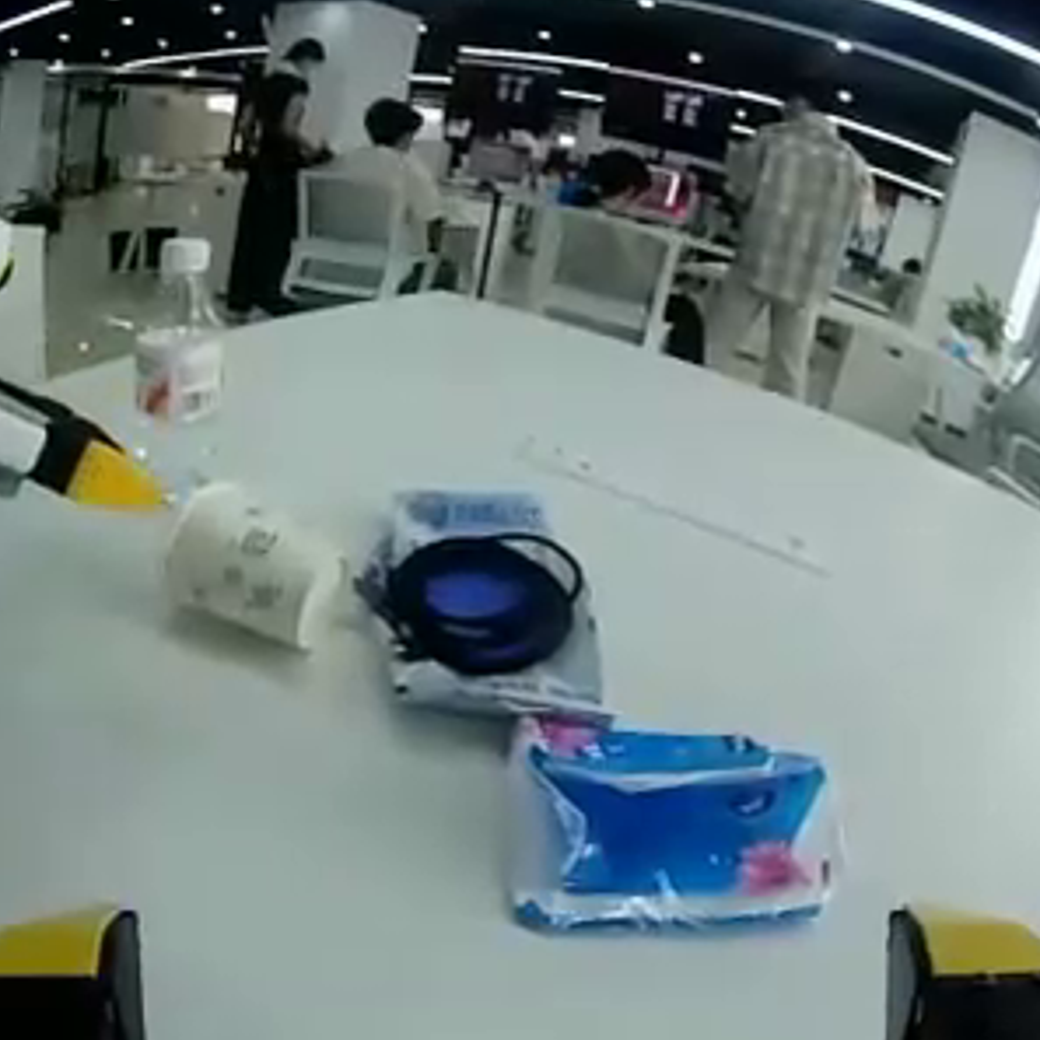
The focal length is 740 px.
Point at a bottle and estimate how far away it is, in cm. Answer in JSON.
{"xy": [183, 344], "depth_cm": 40.9}
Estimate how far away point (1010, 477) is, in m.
1.962
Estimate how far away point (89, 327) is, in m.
3.244
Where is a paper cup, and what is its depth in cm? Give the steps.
Pixel: (253, 565)
Opposite edges: (235, 622), (275, 513)
Apparent size = sqrt((275 - 235)**2 + (622 - 513)**2) = 116 px
Physical size ~ 5.7 cm
Distance from the camera = focal length * physical size / apparent size = 740 * 5.7 / 116 = 36.4 cm
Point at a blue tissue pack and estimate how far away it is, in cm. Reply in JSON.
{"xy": [642, 828], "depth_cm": 27.1}
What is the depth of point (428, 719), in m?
0.343
